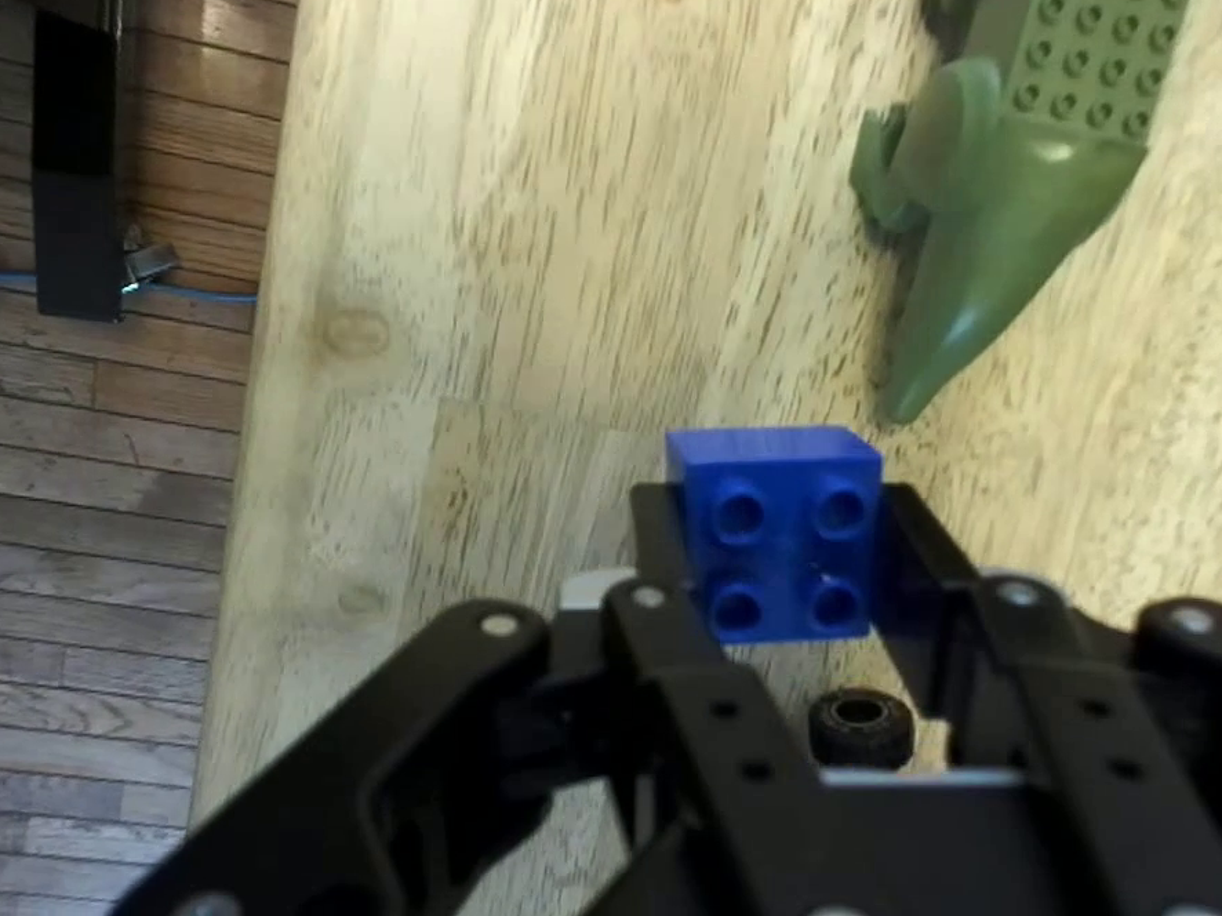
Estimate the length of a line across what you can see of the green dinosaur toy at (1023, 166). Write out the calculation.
True span ≈ 6.3 cm
Endpoints: (864, 124), (1125, 193)
Span in pixels = √((1125 − 864)² + (193 − 124)²) = 270 px
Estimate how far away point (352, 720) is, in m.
0.10
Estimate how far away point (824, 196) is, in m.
0.25
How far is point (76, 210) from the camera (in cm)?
96.8
